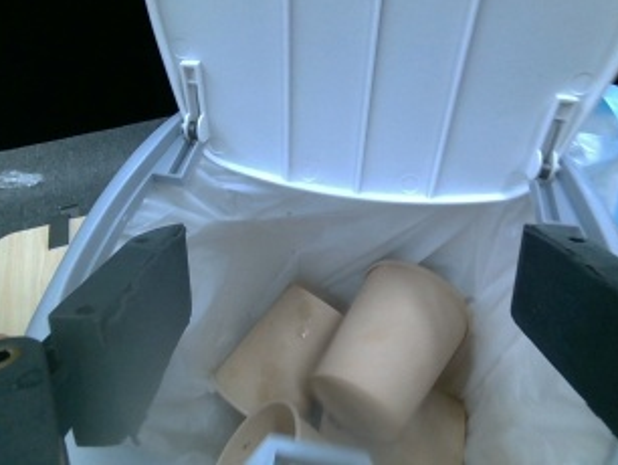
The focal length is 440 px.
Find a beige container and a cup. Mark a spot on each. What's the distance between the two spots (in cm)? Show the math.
Beige container: at (402, 328), depth ≈ 23.8 cm
Cup: at (275, 419), depth ≈ 22.9 cm
Offset across the image ≈ 8.2 cm
Depth offset = 23.8 − 22.9 = 0.9 cm
Distance = √(offset across the image² + depth offset²) = √(8.2² + 0.9²) = 8.2 cm
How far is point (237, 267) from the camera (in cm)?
26.1
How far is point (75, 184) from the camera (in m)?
1.414
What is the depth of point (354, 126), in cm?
18.4
